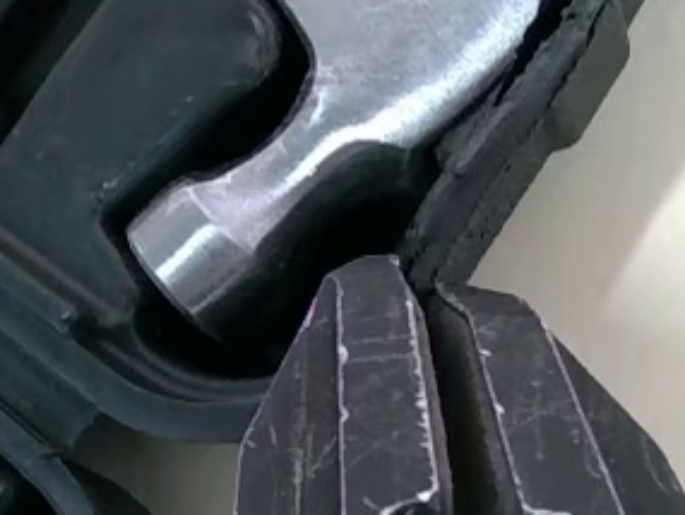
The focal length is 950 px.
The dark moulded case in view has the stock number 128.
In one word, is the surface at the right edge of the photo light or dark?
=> Light
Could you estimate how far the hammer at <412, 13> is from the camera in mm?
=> 121 millimetres
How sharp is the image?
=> The image is somewhat soft, with fine detail looking a little smeared.
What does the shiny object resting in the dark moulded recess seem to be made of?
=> Polished metal
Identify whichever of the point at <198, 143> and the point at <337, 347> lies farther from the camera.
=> the point at <198, 143>
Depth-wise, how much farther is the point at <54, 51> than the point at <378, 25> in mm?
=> 25 millimetres
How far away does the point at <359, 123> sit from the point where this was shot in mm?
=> 118 millimetres
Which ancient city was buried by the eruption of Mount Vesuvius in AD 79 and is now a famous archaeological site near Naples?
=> Pompeii was buried by the eruption of Mount Vesuvius in AD 79.
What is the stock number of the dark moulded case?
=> 128
